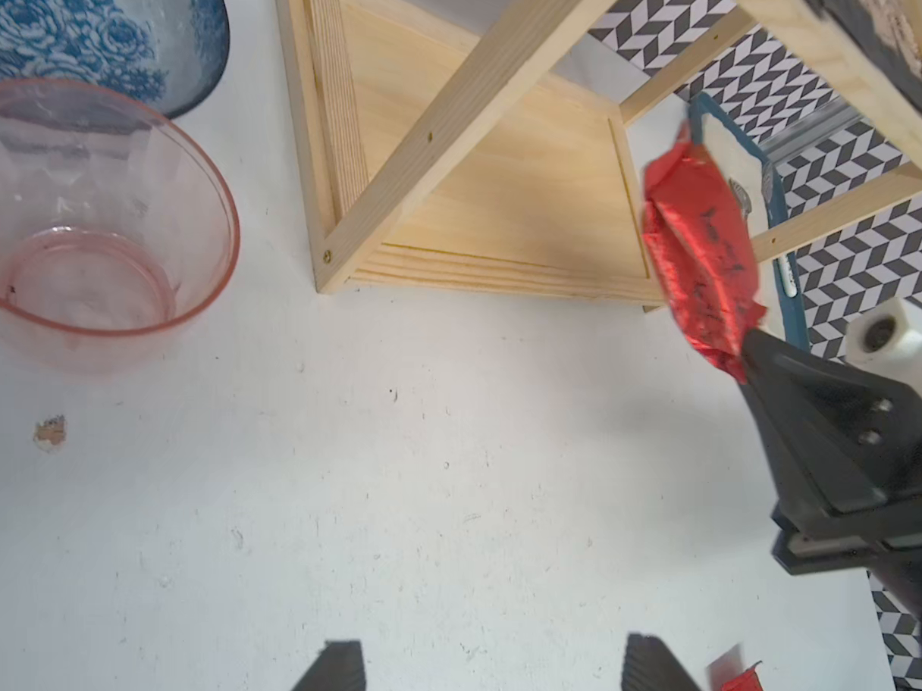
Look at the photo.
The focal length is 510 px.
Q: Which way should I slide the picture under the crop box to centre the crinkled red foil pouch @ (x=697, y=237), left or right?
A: Left
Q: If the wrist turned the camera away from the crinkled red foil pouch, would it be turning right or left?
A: Left
